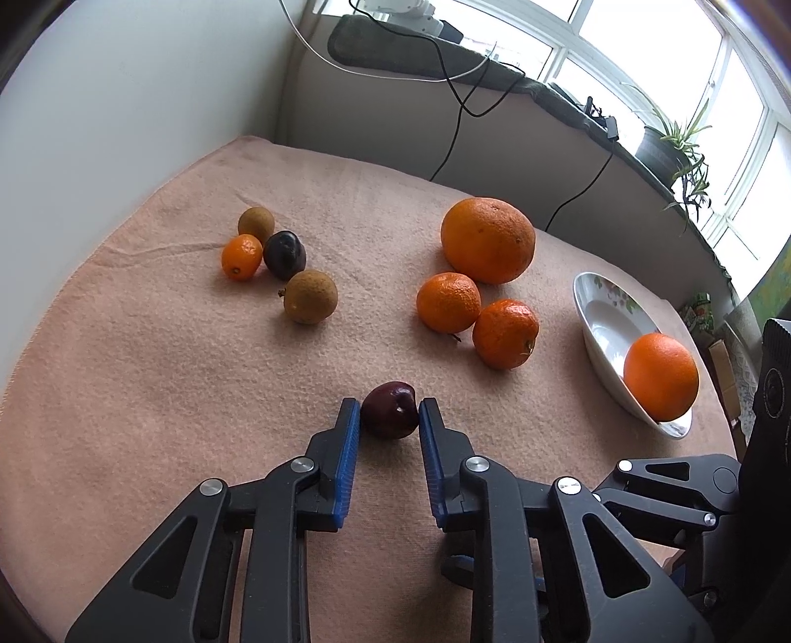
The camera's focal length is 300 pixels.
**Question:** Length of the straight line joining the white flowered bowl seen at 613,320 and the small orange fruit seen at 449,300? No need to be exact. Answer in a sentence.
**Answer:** The segment joining the white flowered bowl seen at 613,320 and the small orange fruit seen at 449,300 has a length of 21 cm.

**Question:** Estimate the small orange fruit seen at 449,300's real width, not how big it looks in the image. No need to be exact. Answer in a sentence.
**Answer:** The small orange fruit seen at 449,300 has a width of 4 cm.

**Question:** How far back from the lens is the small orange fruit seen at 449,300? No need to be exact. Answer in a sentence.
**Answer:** The small orange fruit seen at 449,300 is at a depth of 16 cm.

